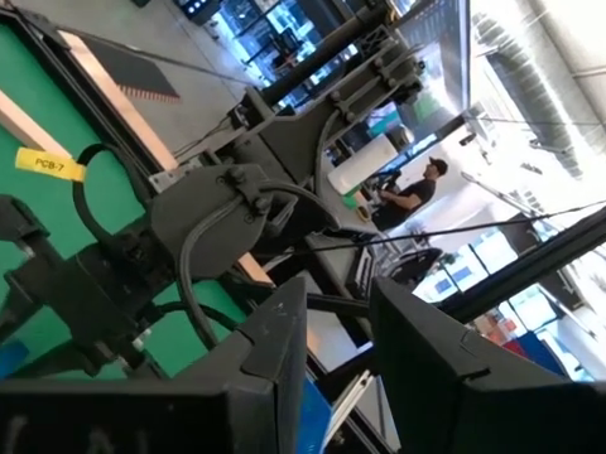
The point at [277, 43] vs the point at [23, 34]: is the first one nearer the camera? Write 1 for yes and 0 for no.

0

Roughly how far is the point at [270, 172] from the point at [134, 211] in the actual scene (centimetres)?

Roughly 30cm.

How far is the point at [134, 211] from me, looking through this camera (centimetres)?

Roughly 56cm.

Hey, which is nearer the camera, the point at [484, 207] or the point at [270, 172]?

The point at [270, 172].

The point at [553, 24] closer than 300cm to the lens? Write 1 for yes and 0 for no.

0

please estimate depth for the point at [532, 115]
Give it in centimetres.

Roughly 396cm.

